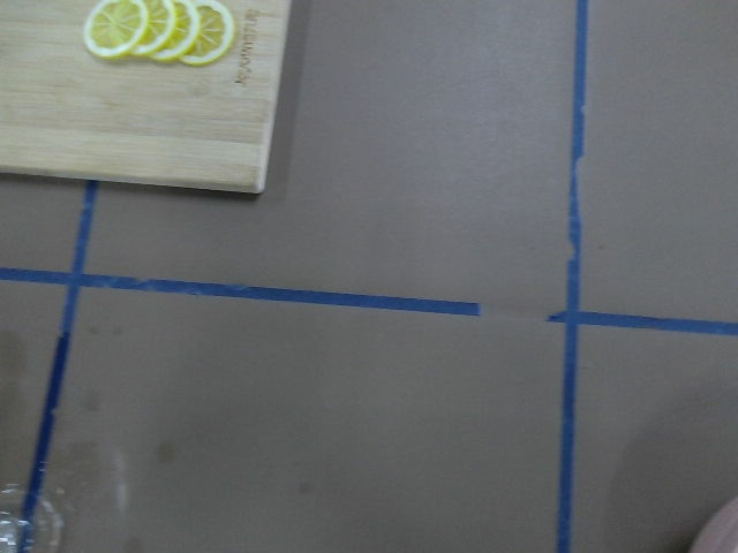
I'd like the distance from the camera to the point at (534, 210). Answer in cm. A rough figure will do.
43
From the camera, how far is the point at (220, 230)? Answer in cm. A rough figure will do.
42
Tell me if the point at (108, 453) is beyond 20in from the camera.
no
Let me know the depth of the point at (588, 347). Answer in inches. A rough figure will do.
16
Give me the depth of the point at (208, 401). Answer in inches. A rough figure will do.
16
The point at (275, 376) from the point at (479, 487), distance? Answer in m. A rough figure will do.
0.17
